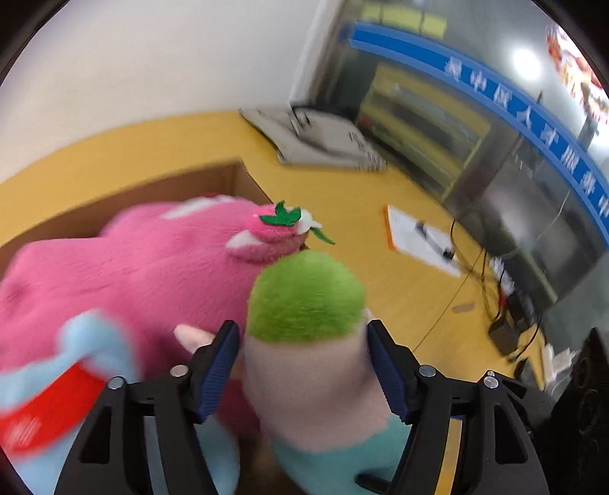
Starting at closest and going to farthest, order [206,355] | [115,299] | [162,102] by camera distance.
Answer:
[206,355]
[115,299]
[162,102]

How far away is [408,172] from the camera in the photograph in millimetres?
653

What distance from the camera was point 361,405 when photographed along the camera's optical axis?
87 millimetres

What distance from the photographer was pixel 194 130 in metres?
0.47

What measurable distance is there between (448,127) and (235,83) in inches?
25.90

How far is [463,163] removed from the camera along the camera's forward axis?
501mm

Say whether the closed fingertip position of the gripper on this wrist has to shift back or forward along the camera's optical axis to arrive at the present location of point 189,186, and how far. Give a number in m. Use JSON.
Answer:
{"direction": "forward", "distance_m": 0.098}

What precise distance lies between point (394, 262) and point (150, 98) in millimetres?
738

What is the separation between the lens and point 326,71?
652 millimetres

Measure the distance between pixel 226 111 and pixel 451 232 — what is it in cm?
74.4

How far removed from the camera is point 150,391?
0.203 feet

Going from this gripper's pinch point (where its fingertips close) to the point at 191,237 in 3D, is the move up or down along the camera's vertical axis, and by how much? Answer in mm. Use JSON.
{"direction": "up", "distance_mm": 49}

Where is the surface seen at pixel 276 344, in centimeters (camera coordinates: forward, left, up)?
(8.7, 1.0, -3.2)

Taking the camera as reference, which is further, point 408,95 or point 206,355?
point 408,95

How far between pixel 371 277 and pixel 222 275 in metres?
0.25

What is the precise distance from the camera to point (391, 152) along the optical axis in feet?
2.20

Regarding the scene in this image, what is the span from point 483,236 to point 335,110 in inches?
23.93

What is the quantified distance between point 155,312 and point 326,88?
3.073 feet

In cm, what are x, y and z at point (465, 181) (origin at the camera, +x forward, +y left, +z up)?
(51.8, -46.8, 23.2)

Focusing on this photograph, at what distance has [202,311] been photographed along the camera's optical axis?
0.11 metres

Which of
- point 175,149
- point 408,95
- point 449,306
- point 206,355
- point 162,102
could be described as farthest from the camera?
point 408,95

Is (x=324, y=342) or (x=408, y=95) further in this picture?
(x=408, y=95)

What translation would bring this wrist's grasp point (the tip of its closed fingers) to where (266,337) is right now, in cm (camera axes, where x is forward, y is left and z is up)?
(-4.2, 1.3, 0.5)

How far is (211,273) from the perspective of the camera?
11.5 centimetres

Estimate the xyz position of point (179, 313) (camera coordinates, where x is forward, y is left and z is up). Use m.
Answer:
(0.111, 0.065, -0.027)

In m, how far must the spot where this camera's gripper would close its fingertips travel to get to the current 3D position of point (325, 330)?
0.05

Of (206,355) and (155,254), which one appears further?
(155,254)
